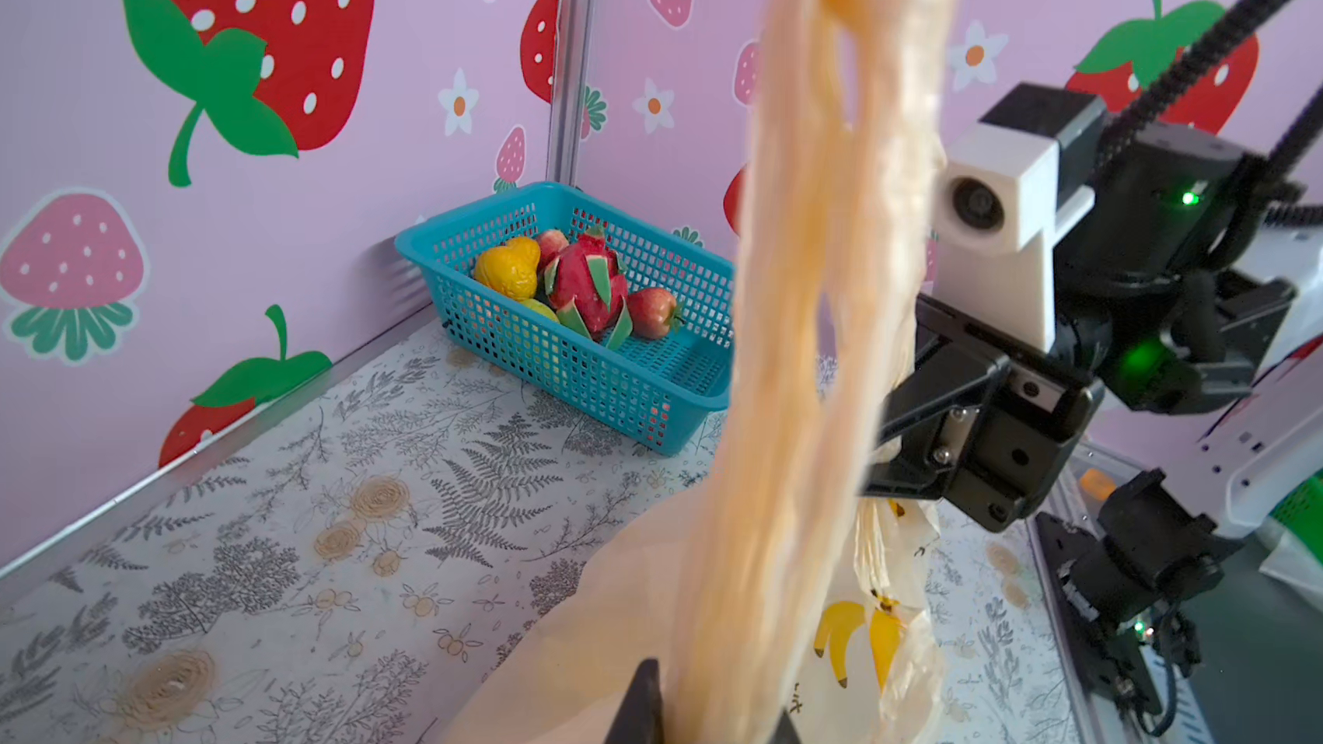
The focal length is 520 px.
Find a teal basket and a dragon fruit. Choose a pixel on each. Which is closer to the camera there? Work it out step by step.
Teal basket: pixel (647, 389), depth ≈ 46.2 cm
Dragon fruit: pixel (584, 281), depth ≈ 57.2 cm
Compare the depths: 46.2 < 57.2
Closer: teal basket
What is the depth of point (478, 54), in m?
0.563
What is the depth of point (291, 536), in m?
0.375
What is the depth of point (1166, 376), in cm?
25.8
